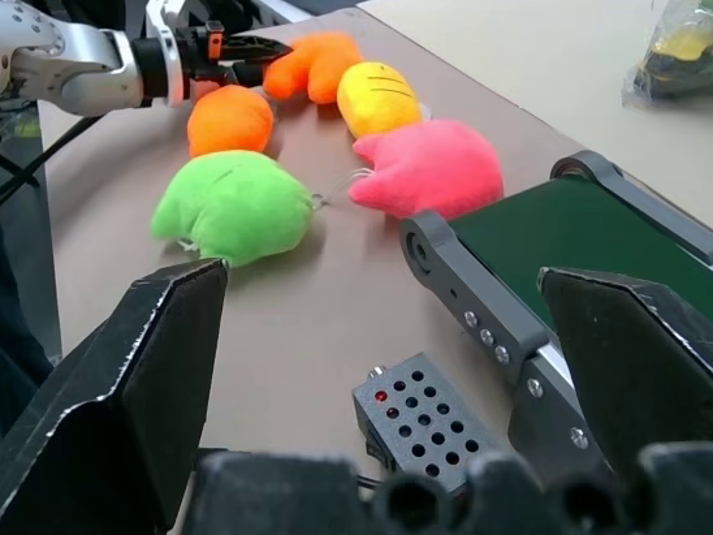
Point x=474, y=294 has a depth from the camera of 9 inches.
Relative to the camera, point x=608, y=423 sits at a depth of 3 inches.
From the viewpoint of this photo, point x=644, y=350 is 3 inches away.
